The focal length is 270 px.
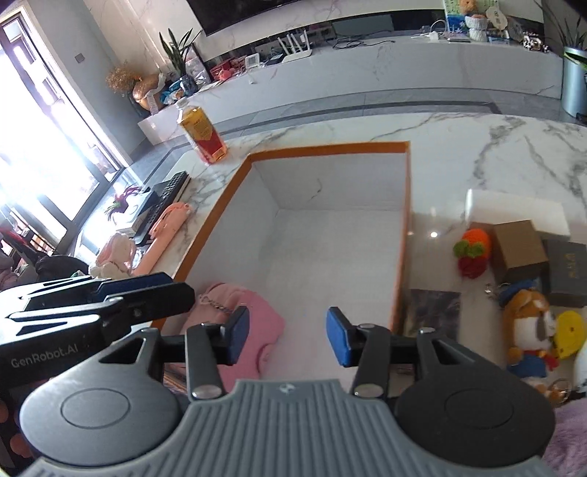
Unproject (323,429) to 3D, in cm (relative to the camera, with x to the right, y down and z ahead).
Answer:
(0.6, 3.4, 4.3)

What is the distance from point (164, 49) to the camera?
1.514 m

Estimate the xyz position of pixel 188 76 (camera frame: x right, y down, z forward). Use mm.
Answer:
(-799, -1349, 1763)

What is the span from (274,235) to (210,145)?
34.0 cm

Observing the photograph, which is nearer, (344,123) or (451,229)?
(451,229)

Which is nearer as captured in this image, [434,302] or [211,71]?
[434,302]

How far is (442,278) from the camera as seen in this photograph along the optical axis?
0.277 meters

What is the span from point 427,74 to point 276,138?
4.251ft

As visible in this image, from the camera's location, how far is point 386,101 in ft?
4.379

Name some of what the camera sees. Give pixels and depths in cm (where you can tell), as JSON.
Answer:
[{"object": "orange-edged box", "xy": [400, 235]}, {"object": "flat dark book", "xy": [433, 316], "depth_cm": 23.5}, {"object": "fox plush", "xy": [530, 330]}, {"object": "crochet fruit", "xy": [473, 253], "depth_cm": 24.1}]

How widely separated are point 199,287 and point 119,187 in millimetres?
2394

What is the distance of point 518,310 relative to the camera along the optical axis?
0.174 m

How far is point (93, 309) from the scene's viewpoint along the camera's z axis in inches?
3.60

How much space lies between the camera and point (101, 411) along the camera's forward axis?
0.130ft

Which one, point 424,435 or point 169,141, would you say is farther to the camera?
point 169,141

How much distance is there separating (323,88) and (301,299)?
163.0cm

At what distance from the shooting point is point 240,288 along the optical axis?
0.947 ft

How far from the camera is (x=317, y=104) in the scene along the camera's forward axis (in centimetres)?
156.2
